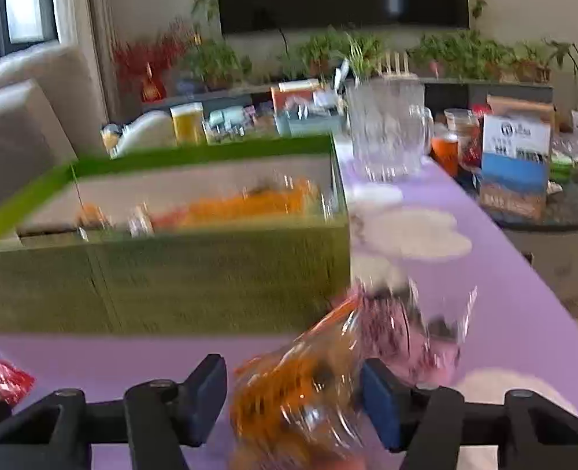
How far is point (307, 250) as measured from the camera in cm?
21.1

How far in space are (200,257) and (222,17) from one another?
2.56 meters

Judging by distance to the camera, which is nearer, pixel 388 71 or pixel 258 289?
pixel 258 289

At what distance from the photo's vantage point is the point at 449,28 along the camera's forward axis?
2.40 metres

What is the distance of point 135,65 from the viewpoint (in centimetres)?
237.5

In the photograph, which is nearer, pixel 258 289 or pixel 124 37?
pixel 258 289

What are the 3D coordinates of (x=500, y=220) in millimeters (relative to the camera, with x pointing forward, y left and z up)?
(768, -411, 32)

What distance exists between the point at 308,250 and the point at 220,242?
44mm

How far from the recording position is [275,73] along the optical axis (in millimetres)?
2537

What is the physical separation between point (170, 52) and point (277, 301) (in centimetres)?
255.5

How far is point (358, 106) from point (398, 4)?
2.38 m

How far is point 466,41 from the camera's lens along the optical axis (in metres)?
2.39

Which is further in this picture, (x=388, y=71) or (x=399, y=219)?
(x=388, y=71)

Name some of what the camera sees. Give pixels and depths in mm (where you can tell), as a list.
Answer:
- pink clear packet [411,335]
- purple tablecloth [521,306]: 229 mm
- orange peanut bag [298,399]: 124 mm

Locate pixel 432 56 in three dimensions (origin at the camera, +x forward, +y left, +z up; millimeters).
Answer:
(2435, -892, 1131)

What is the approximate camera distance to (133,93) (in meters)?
2.45

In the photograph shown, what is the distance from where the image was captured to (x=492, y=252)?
0.29 m

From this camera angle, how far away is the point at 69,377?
21.2 cm
